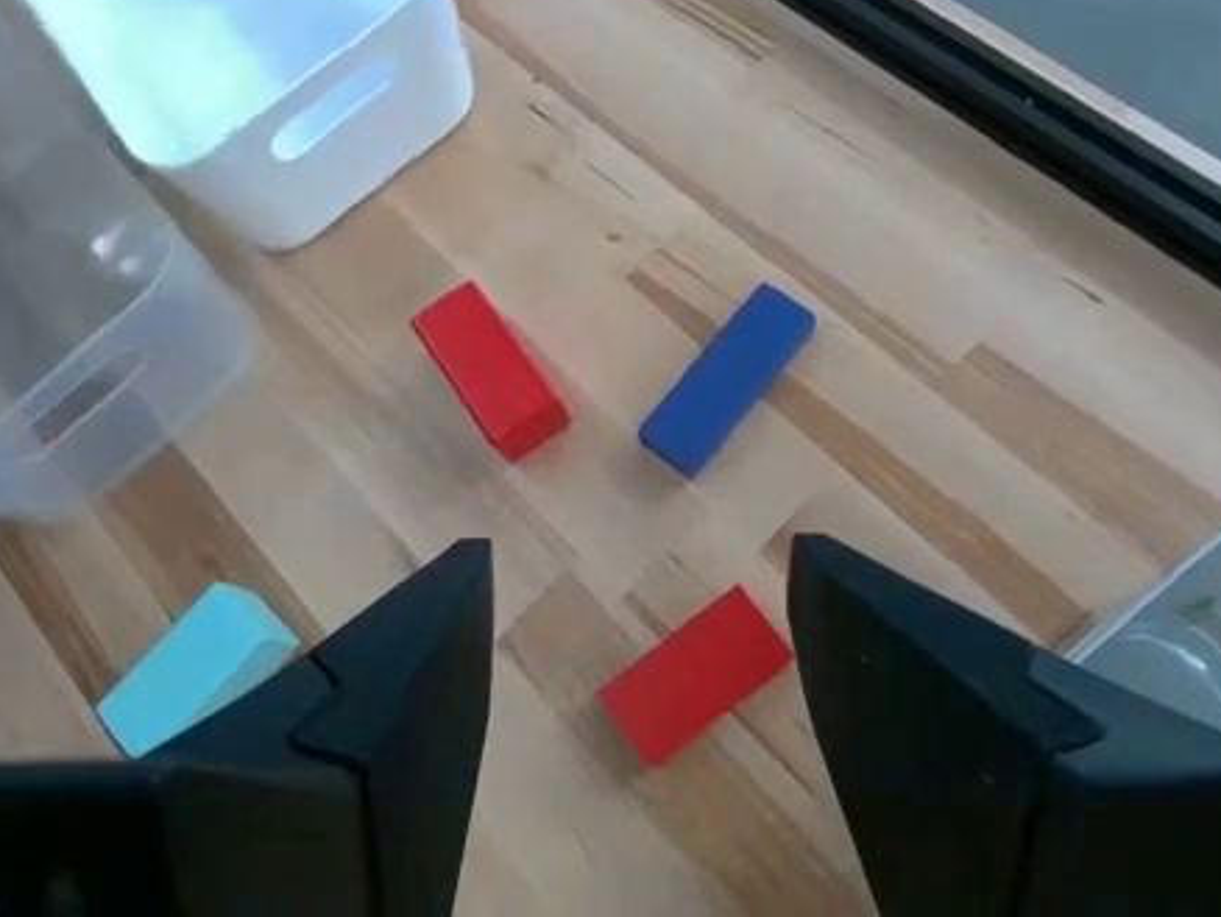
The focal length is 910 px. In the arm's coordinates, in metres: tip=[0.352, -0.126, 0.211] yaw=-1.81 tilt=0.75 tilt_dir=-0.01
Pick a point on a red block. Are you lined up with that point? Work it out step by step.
Red block: at (720, 656)
Spot straight below the gripper: (727, 692)
Offset right in the picture ≈ -0.002 m
Offset up in the picture ≈ 0.012 m
Picture right, in the arm's axes = (cos(yaw), sin(yaw)) = (cos(-1.81), sin(-1.81)) = (-0.237, -0.972)
Picture up, in the arm's axes = (-sin(yaw), cos(yaw)) = (0.972, -0.237)
Move = offset right · picture right + offset up · picture up = -0.002 · (-0.237, -0.972) + 0.012 · (0.972, -0.237) = (0.012, -0.001) m
Goal = tip + move = (0.352, -0.126) + (0.012, -0.001) = (0.364, -0.127) m
Length of the move = √(0.012² + (-0.001)²) = 0.012 m
Lined up (within 0.02 m)? 0.012 < 0.02, so yes
